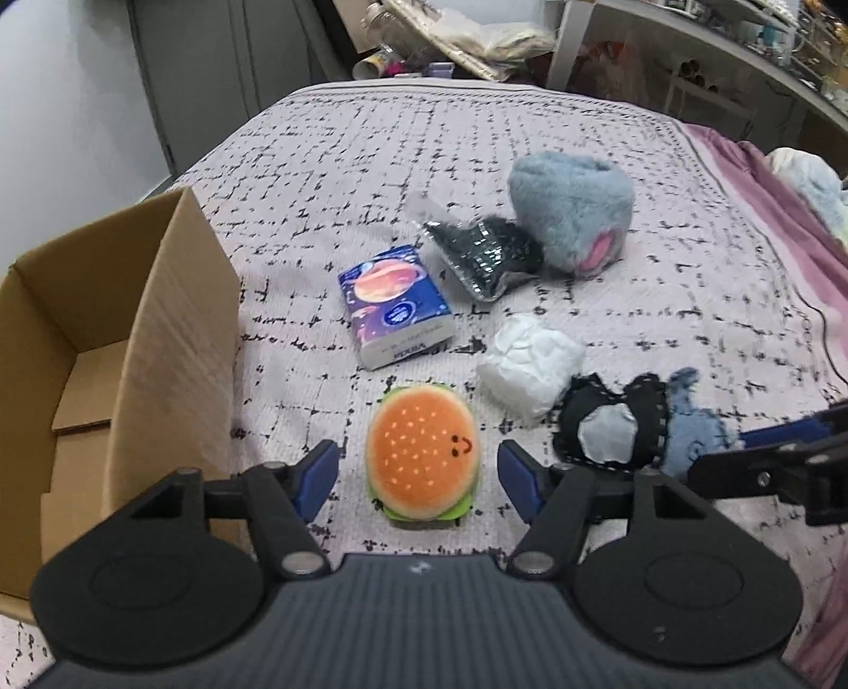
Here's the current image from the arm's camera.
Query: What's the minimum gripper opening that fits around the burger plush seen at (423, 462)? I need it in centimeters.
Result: Close to 4.8 centimeters.
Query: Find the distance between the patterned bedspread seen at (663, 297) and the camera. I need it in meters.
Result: Close to 0.204 meters.
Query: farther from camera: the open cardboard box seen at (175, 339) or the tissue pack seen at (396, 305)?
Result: Farther: the tissue pack
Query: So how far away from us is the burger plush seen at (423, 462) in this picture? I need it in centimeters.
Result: Roughly 15.5 centimeters.
